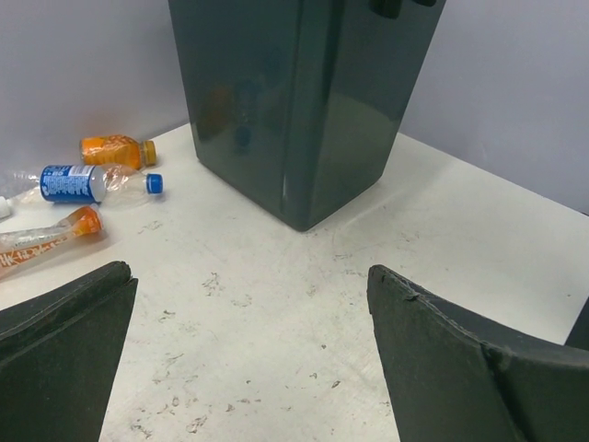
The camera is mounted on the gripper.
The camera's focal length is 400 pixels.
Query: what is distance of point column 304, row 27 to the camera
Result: 380 mm
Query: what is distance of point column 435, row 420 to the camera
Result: 91 mm
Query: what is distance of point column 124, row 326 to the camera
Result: 135 mm
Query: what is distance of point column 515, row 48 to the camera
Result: 668 mm
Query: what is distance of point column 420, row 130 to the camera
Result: 847 mm
